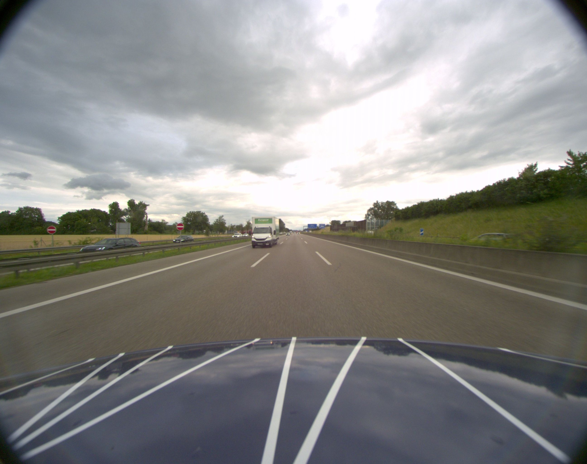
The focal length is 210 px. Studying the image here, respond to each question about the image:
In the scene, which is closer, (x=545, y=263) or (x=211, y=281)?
(x=545, y=263)

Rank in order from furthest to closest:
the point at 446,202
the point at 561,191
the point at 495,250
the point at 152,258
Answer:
1. the point at 446,202
2. the point at 561,191
3. the point at 152,258
4. the point at 495,250

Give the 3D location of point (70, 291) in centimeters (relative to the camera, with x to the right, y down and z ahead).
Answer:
(-692, 177, 637)

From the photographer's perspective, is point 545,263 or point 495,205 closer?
point 545,263

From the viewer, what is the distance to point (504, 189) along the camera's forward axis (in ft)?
137

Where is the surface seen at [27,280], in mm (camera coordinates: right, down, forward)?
(-9583, 1665, 7407)

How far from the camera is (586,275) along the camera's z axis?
4.18 m

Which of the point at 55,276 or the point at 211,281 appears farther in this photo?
the point at 55,276

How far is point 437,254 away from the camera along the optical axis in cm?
854

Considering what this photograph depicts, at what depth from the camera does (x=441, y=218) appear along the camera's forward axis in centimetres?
5487

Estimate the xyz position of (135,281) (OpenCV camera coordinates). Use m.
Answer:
(-5.82, 1.73, 7.54)

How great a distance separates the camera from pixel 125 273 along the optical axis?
916 centimetres

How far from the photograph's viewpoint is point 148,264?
1185 centimetres

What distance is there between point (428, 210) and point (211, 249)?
64.9 meters

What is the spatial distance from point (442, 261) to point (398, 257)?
11.3 feet

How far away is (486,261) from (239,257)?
12434 mm

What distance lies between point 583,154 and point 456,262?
4710 centimetres

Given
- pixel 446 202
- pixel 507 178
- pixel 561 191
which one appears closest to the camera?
pixel 561 191

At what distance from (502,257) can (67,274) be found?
15.5 m

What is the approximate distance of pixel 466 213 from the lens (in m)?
48.3

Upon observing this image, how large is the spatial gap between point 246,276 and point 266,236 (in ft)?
41.9

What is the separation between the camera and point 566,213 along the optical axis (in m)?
28.2

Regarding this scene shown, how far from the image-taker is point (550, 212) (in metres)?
30.5
